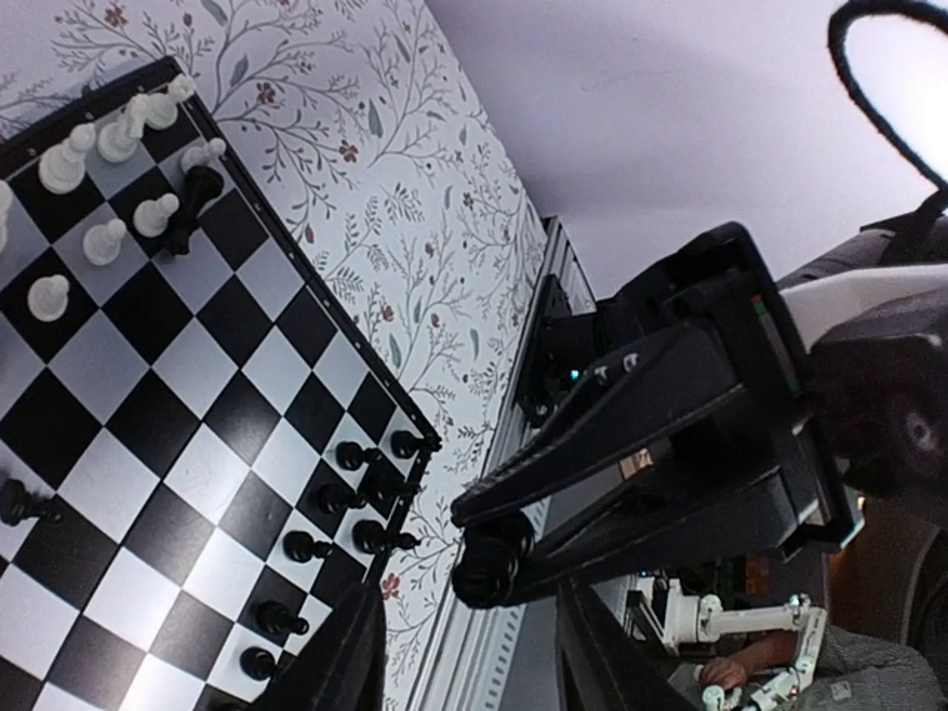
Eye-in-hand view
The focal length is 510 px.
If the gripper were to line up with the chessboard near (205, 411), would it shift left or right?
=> Should be left.
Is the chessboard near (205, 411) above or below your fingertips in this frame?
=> The chessboard near (205, 411) appears above the fingertips in the frame.
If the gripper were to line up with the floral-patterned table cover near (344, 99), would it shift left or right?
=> Should be left.
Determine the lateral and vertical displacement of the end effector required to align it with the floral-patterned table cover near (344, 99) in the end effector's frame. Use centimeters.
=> Go 9.2 cm left and 10.8 cm up.
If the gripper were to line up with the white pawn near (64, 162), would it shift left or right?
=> Should be left.
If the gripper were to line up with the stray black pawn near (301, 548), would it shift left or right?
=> Should be left.
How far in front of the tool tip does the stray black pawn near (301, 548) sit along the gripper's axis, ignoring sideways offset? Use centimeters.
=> 9.2 cm in the pointing direction.
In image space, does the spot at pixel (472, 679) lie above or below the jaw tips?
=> The spot at pixel (472, 679) appears below the jaw tips in the image.
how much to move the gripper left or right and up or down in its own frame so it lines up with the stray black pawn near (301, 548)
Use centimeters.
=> Move the gripper 8.0 cm left and 9.0 cm down.
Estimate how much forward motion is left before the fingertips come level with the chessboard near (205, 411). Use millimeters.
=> 100 mm more.
